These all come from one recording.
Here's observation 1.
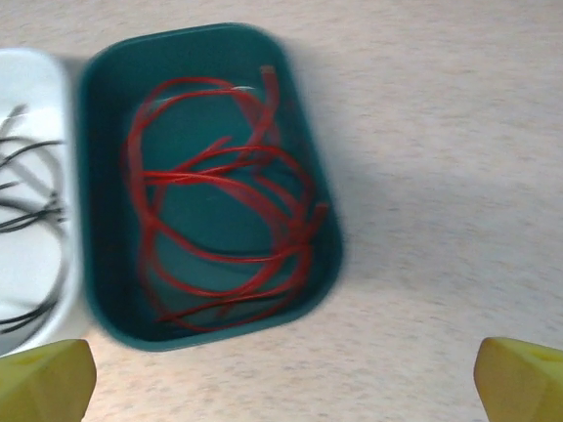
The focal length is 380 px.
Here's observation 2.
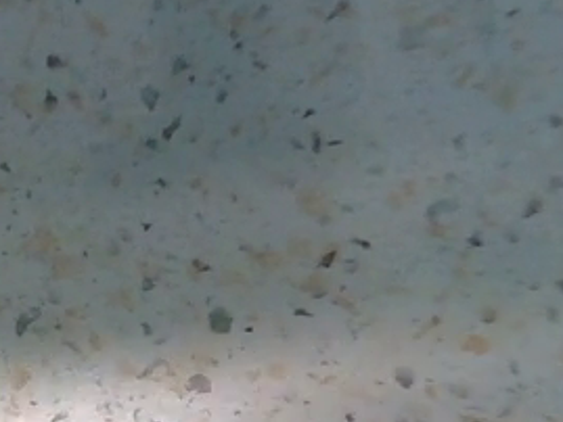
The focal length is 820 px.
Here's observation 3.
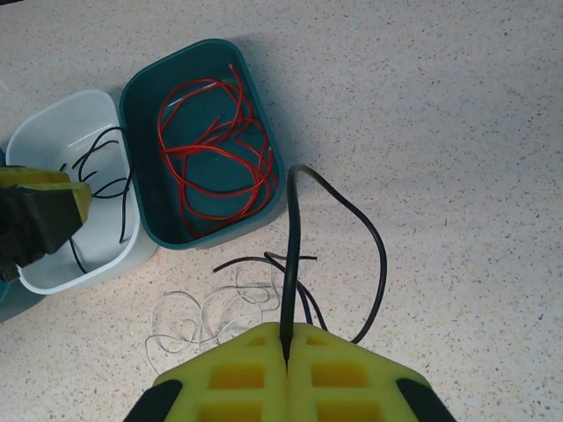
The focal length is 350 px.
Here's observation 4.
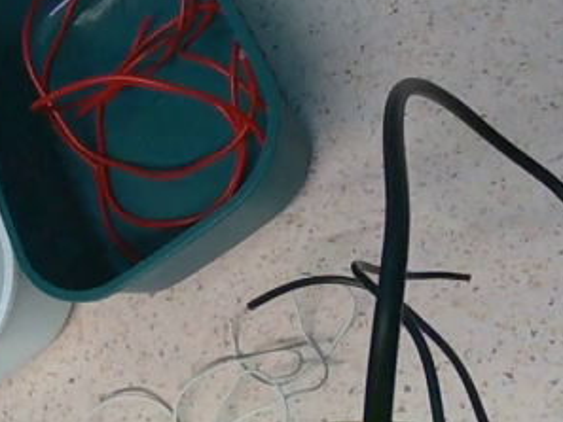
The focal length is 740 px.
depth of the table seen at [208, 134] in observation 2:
11.5 centimetres
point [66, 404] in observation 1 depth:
8.3 centimetres
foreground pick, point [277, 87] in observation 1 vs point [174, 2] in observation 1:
Point [277, 87] in observation 1
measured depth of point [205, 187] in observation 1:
32.2 centimetres
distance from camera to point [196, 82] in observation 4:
45.0 centimetres
